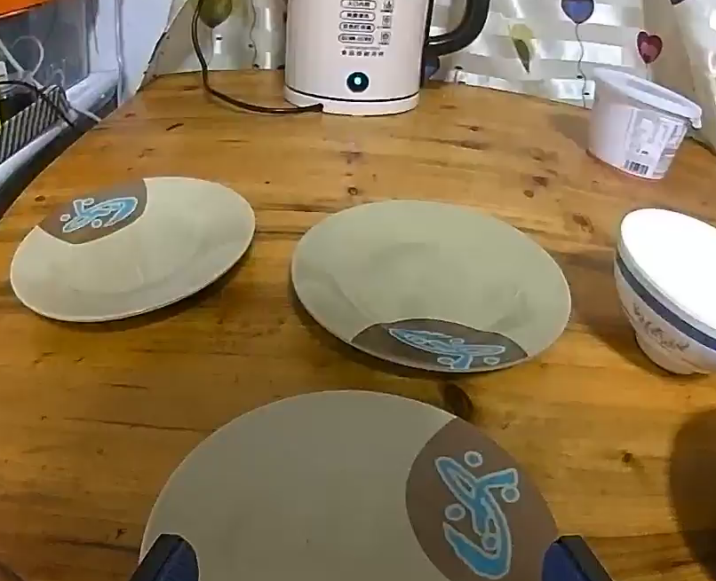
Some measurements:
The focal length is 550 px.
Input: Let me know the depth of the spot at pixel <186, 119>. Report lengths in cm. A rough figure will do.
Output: approx. 51 cm
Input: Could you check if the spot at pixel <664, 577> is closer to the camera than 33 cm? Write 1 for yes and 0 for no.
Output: 1
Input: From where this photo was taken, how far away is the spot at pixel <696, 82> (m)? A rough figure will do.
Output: approx. 0.60 m
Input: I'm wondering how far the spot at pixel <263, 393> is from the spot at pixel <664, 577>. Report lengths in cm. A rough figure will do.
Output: approx. 19 cm
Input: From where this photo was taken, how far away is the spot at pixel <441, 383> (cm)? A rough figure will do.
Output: approx. 25 cm
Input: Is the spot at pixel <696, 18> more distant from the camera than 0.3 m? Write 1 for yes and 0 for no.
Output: 1
